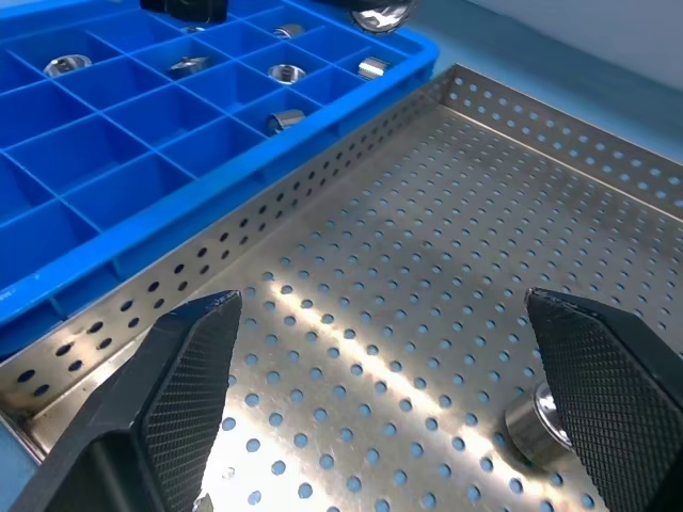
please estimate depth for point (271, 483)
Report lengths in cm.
~18.4 cm
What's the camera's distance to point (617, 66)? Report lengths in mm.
~555 mm
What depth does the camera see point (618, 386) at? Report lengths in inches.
~2.7 in
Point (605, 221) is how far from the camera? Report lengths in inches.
~13.5 in
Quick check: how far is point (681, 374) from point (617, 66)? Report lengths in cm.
~64.8 cm
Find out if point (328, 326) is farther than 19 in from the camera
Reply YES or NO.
NO
